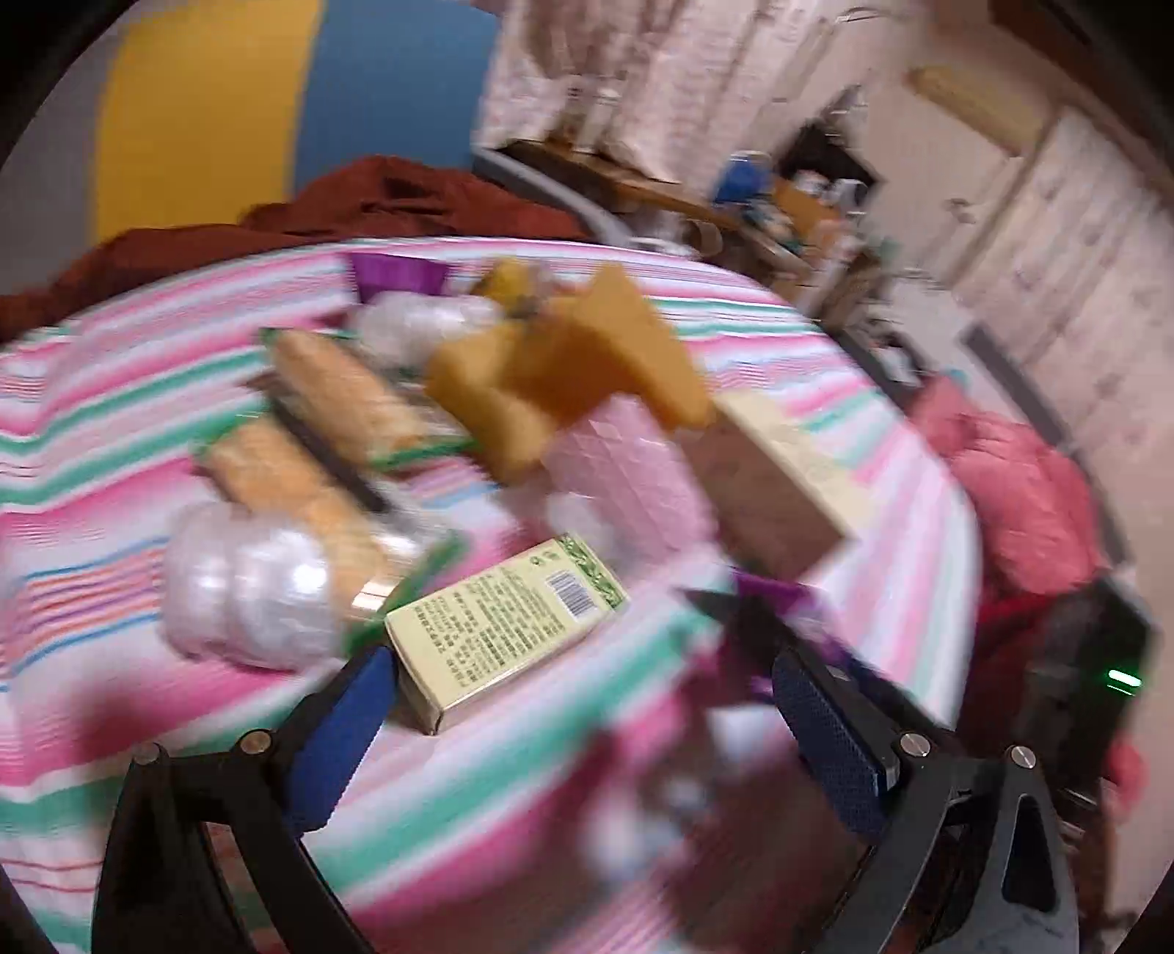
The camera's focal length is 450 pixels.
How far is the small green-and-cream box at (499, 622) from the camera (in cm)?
13.0
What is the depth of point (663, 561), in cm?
17.8
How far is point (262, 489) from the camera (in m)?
0.127
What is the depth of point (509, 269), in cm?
21.6
